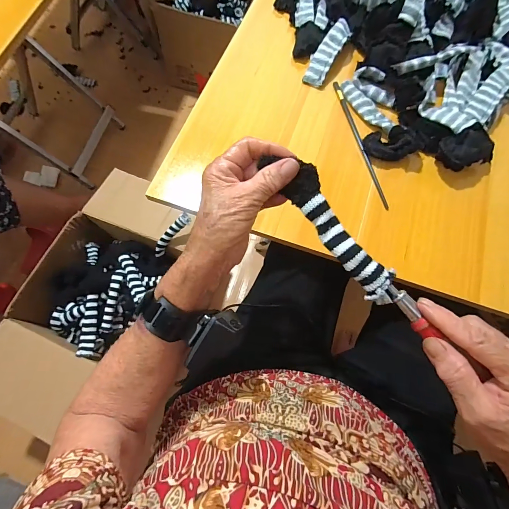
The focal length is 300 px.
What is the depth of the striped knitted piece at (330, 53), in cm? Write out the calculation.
Edges: (345, 19), (307, 84)
Real span ≈ 12.3 cm
Apparent span = √((345 − 307)² + (84 − 19)²) = 75 px
Distance from the camera = focal length × real span / apparent span = 300 × 12.3 / 75 = 49.2 cm
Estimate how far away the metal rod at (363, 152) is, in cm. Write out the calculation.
Edges: (334, 81), (388, 210)
Real span ≈ 21.1 cm
Apparent span = √((388 − 334)² + (210 − 81)²) = 140 px
Distance from the camera = focal length × real span / apparent span = 300 × 21.1 / 140 = 45.2 cm
